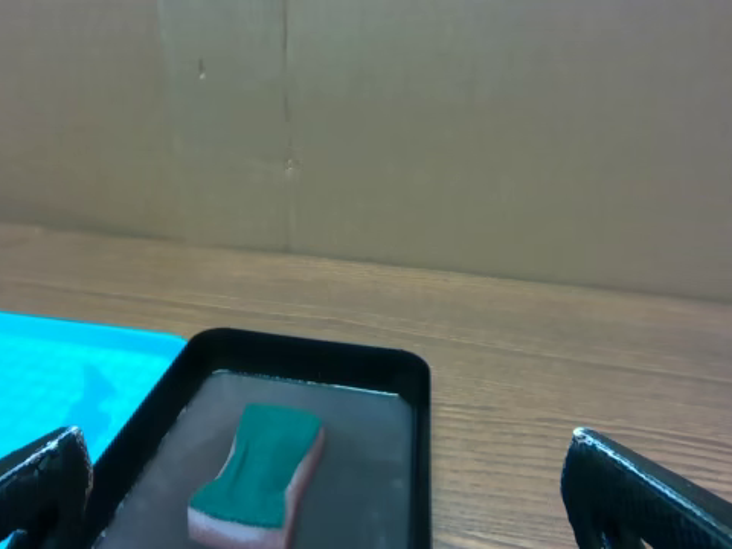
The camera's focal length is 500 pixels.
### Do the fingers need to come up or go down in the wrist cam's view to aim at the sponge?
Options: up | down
down

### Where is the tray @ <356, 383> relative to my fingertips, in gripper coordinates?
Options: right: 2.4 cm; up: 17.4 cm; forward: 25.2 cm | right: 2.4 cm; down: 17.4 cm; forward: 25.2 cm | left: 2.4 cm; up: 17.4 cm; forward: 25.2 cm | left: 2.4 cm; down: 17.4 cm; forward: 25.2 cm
right: 2.4 cm; down: 17.4 cm; forward: 25.2 cm

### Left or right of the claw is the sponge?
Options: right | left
left

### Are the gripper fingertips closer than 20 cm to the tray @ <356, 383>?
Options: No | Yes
No

